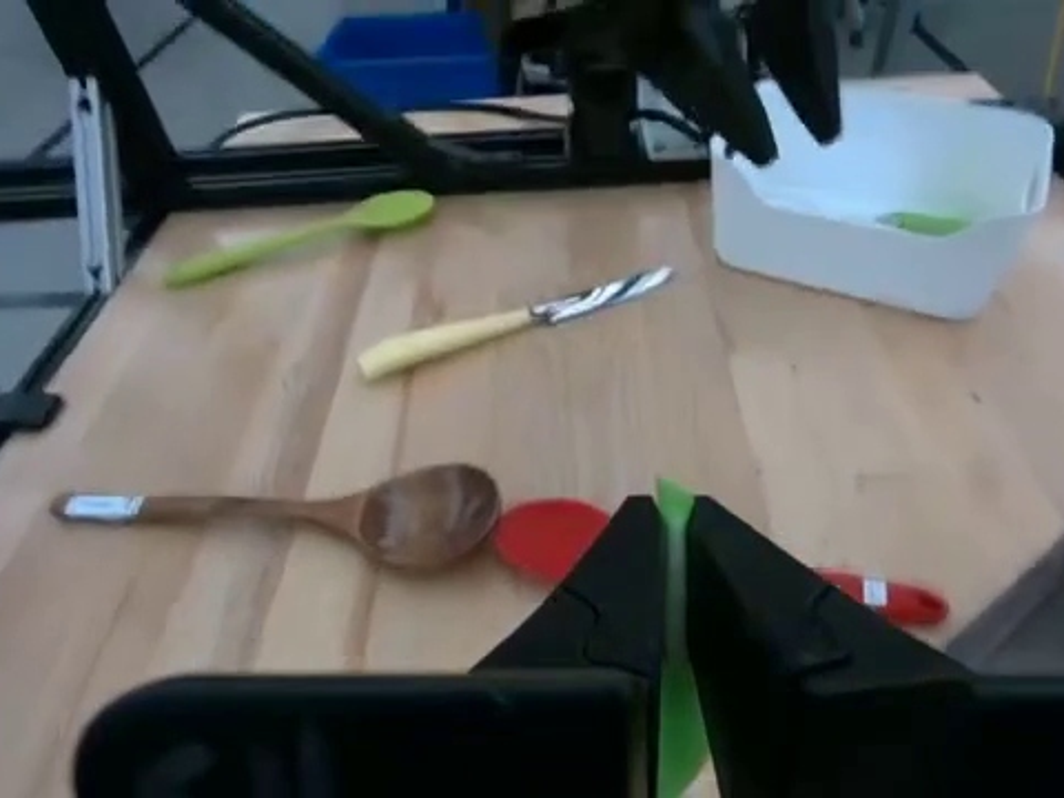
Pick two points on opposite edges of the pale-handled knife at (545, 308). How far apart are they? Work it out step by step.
Physical size: about 21.4 cm
Opposite edges: (360, 365), (670, 270)
Size in pixels = sqrt((670 - 360)^2 + (365 - 270)^2) = 324 px
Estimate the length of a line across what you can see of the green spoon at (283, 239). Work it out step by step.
Physical size: about 19.6 cm
Opposite edges: (169, 271), (434, 199)
Size in pixels = sqrt((434 - 169)^2 + (271 - 199)^2) = 275 px
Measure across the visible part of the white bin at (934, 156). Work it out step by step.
Physical size: about 18.2 cm
Opposite edges: (712, 167), (1031, 222)
Size in pixels = sqrt((1031 - 712)^2 + (222 - 167)^2) = 324 px
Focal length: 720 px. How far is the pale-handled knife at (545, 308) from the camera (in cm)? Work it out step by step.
Depth = focal length * physical size / size in pixels = 720 * 21.4 / 324 = 47.6 cm
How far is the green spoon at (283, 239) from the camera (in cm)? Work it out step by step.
Depth = focal length * physical size / size in pixels = 720 * 19.6 / 275 = 51.3 cm
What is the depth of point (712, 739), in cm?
8.4
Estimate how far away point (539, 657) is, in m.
0.06
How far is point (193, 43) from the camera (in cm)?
312.8
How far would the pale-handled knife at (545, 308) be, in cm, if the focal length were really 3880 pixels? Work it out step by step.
Depth = focal length * physical size / size in pixels = 3880 * 21.4 / 324 = 256.3 cm
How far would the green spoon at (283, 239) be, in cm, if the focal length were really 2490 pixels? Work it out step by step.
Depth = focal length * physical size / size in pixels = 2490 * 19.6 / 275 = 177.5 cm
